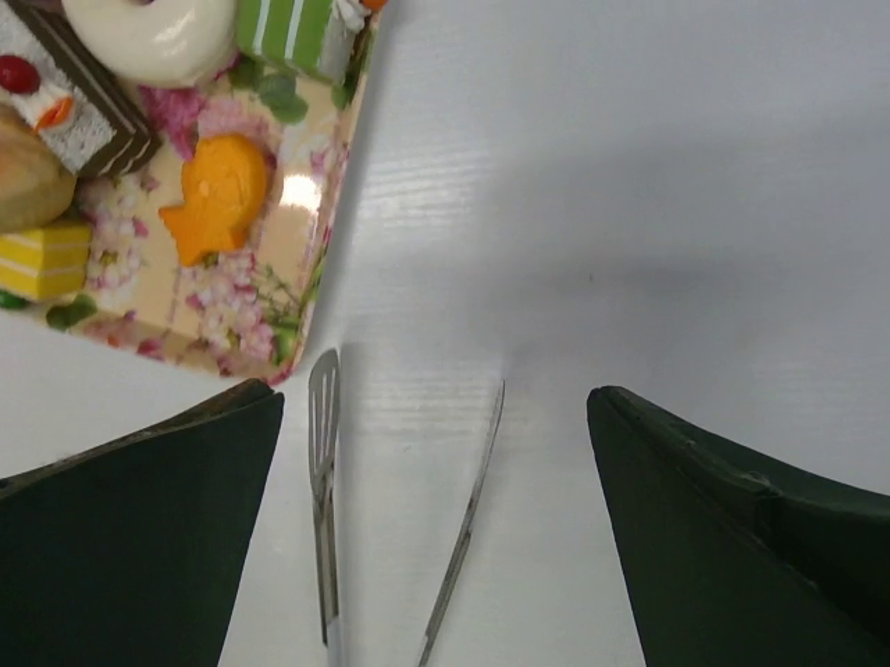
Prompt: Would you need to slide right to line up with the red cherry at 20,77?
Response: no

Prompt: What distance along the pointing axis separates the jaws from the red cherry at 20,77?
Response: about 0.112m

